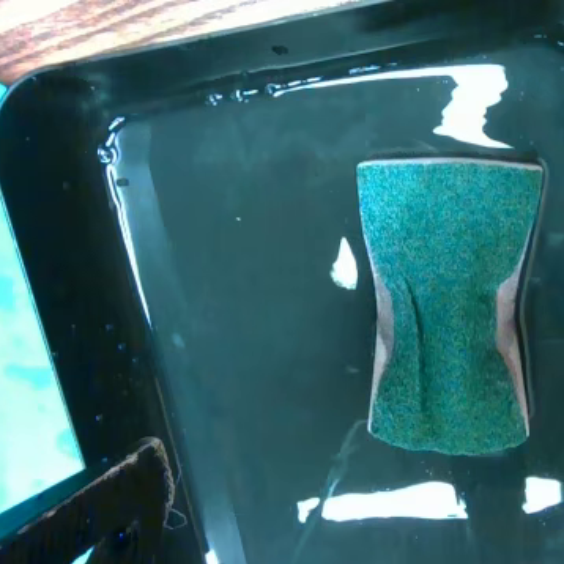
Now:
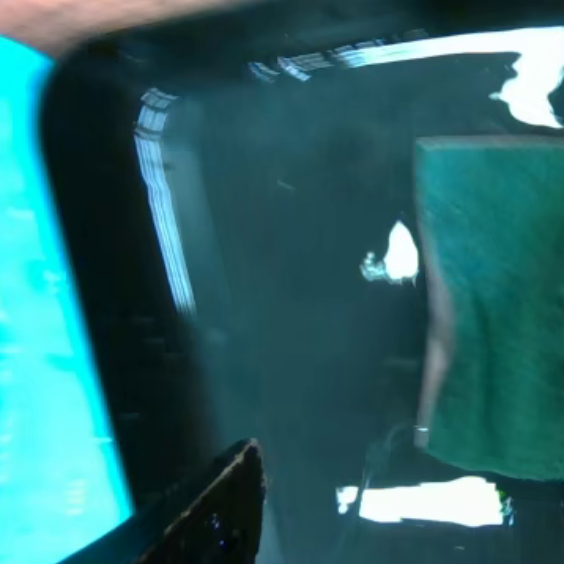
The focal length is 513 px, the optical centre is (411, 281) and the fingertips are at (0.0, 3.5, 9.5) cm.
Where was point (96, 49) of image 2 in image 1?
[51, 78]
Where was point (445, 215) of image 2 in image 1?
[382, 226]
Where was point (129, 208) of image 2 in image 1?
[92, 223]
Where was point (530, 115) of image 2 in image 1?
[457, 140]
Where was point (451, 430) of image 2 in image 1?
[395, 416]
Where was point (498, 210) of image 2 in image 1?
[427, 221]
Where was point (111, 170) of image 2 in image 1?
[71, 188]
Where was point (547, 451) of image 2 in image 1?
[477, 428]
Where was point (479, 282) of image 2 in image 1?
[414, 284]
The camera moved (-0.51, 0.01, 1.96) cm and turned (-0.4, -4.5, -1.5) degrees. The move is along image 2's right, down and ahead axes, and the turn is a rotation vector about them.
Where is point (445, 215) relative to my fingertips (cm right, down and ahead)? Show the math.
In image 1: (382, 226)
Lens distortion: small
With the camera's turn undone = (382, 226) rotated by (0.4, 4.5, 1.5) degrees = (424, 222)
Parallax in x = 424 - 445 = -21 px
Pixels from centre = 424 - 411 = 13 px
Depth = (focal length * move right - pixels from centre * move ahead) / parallax = (513 * (-0.51) - 13 * 1.96) / (-21) = (-261.63 - 25.48) / (-21) = -287.11 / (-21) = 13.7 cm
Right of the camera = (x - centre x) * depth / focal length = (445 - 411) * 13.7 / 513 = 0.9 cm
Down from the camera = (y - centre y) * depth / focal length = (215 - 281) * 13.7 / 513 = -1.8 cm
From the fingertips = (right, down, depth) - fingertips = (0.9, -1.8, 13.7) - (0.0, 3.5, 9.5) = (0.9, -5.3, 4.2) cm
Between the fingers? no
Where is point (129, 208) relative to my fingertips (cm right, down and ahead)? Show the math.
In image 1: (92, 223)
Lens distortion: small, but the parallax is too slight for a reliable depth
Depth ~ 16.7 cm
Right of the camera = (x - centre x) * depth / focal length = (129 - 411) * 16.7 / 513 = -9.2 cm
Down from the camera = (y - centre y) * depth / focal length = (208 - 281) * 16.7 / 513 = -2.4 cm
From the fingertips = (right, down, depth) - fingertips = (-9.2, -2.4, 16.7) - (0.0, 3.5, 9.5) = (-9.2, -5.9, 7.2) cm
Between the fingers? no
